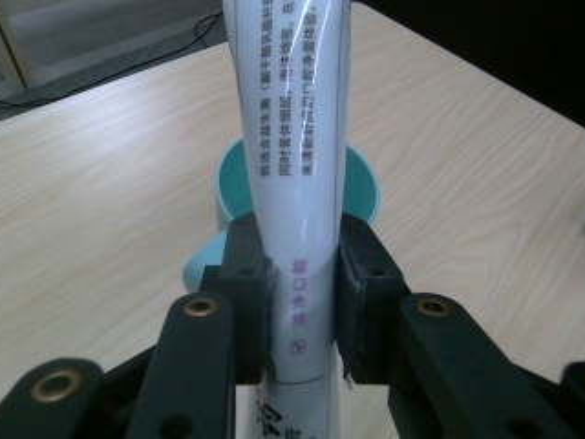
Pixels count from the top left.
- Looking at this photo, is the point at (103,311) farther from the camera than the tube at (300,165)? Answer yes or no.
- yes
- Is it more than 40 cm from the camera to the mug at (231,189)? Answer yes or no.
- no
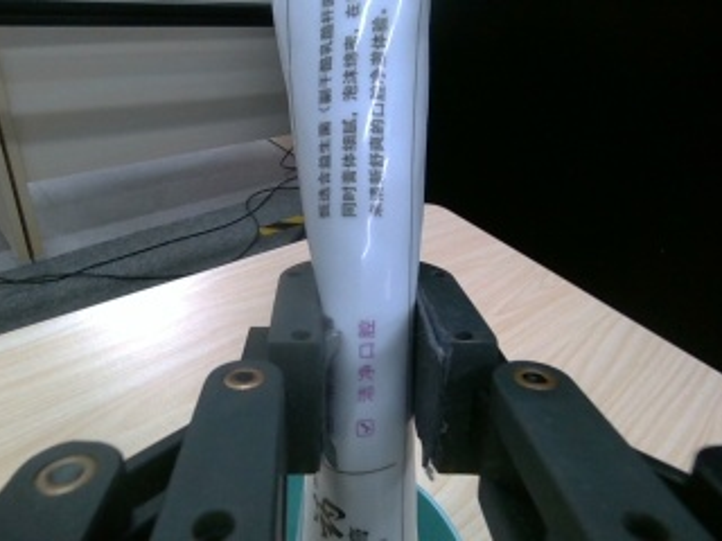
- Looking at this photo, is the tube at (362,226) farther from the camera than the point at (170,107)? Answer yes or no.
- no
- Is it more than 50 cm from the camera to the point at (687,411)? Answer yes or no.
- no
